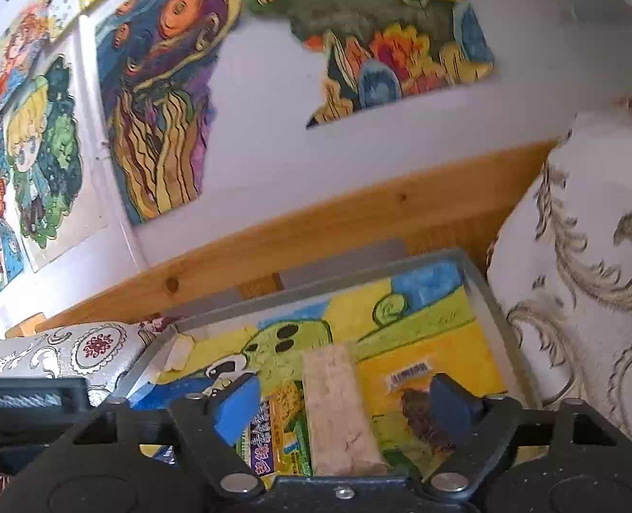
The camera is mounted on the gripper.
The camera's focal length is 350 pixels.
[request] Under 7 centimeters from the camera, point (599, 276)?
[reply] No
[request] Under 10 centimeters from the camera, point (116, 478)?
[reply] Yes
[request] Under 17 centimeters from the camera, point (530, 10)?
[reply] No
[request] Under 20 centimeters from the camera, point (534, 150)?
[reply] No
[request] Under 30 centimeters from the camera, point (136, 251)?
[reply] No
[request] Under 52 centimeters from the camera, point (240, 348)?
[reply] Yes
